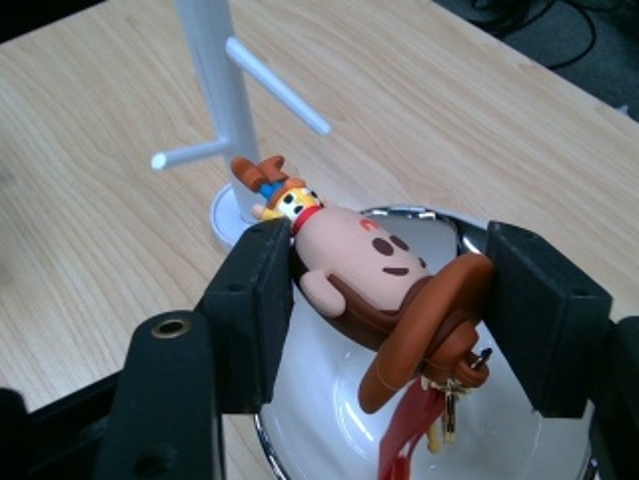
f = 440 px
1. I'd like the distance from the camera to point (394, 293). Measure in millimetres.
90 millimetres
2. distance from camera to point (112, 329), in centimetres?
26.5 centimetres
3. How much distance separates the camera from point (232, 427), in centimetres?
23.2 centimetres
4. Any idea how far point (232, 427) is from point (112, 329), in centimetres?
9.4 centimetres
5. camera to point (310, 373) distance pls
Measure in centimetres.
21.2 centimetres
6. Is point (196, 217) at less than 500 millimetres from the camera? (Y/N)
Y
